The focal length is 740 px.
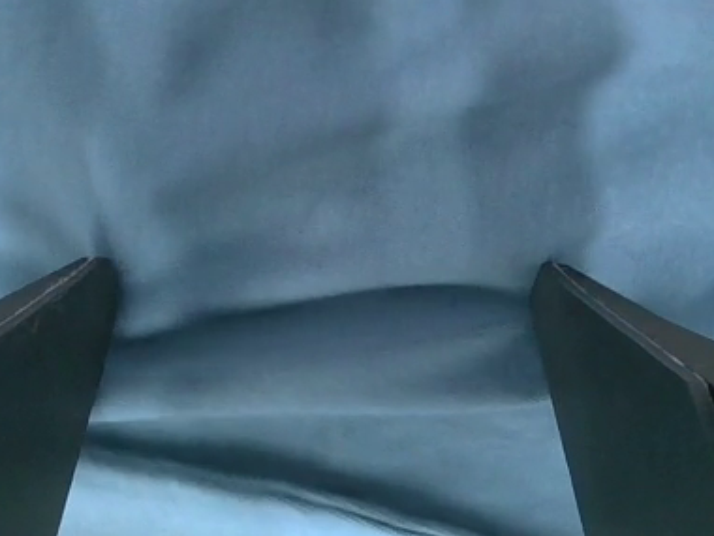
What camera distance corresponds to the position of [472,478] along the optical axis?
16.3 cm

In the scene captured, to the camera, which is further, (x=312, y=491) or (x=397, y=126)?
(x=312, y=491)

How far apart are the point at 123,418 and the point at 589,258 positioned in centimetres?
9.8

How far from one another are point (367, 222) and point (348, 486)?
0.059 metres

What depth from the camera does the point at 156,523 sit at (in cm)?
16.5

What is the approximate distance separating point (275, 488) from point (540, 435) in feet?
0.186

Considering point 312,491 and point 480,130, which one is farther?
point 312,491

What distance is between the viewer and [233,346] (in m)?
0.149

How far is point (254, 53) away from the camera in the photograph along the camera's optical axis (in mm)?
133

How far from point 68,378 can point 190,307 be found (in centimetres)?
2.9

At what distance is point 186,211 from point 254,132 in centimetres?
2.1

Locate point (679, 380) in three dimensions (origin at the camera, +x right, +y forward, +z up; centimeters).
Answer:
(3.9, 9.2, -1.4)

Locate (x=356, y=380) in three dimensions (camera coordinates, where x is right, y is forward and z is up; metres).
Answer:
(0.000, 0.148, -0.022)

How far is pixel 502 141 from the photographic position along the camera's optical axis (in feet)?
0.458

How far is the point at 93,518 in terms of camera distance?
0.164 metres

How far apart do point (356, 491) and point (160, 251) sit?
0.067 meters

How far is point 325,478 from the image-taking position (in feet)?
0.535

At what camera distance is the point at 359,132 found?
0.139 m

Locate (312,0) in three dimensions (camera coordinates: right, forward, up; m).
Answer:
(-0.008, 0.131, 0.049)

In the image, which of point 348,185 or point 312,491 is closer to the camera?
point 348,185

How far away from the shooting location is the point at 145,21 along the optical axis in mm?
130
